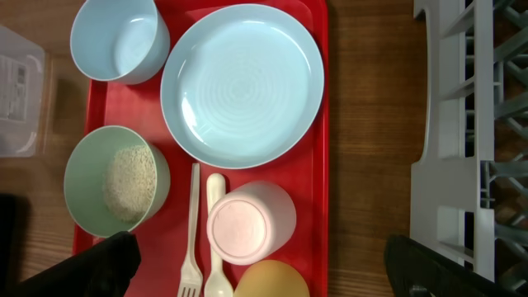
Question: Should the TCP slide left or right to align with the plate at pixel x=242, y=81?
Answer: Left

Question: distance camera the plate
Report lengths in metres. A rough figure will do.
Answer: 0.31 m

